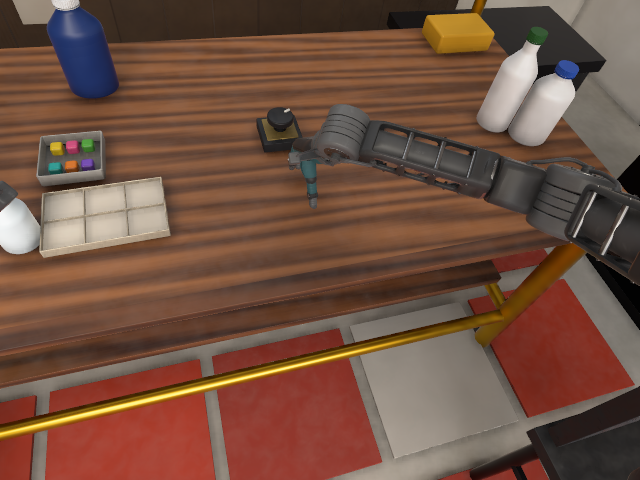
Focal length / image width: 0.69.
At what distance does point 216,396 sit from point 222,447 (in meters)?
0.158

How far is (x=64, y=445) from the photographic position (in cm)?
131.4

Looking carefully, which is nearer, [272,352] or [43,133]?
[43,133]

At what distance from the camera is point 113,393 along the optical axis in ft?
4.635

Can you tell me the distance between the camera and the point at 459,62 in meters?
1.318

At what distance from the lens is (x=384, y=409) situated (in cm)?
147.5

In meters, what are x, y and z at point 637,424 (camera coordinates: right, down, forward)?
(0.730, 0.424, 1.023)

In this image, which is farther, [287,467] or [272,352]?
[272,352]

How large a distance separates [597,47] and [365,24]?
1540mm

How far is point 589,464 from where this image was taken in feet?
3.151

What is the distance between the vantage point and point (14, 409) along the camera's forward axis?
1.355 m

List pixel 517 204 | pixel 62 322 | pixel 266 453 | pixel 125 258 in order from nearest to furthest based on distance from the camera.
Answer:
pixel 517 204
pixel 62 322
pixel 125 258
pixel 266 453

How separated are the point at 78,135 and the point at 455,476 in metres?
1.405

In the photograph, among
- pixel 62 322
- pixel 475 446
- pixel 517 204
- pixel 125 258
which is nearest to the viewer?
pixel 517 204

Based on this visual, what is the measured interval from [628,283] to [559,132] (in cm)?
105.4

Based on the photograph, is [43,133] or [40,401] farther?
[40,401]

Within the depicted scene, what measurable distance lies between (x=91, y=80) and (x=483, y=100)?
990 millimetres

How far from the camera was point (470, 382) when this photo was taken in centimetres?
156.2

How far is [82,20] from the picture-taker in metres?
0.927

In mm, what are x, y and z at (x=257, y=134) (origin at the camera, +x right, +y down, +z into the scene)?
(-146, -247, 1043)

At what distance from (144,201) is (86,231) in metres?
0.118

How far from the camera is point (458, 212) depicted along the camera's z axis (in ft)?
3.175

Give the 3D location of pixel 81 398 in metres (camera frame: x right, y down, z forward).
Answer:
(-0.747, 0.497, 1.394)
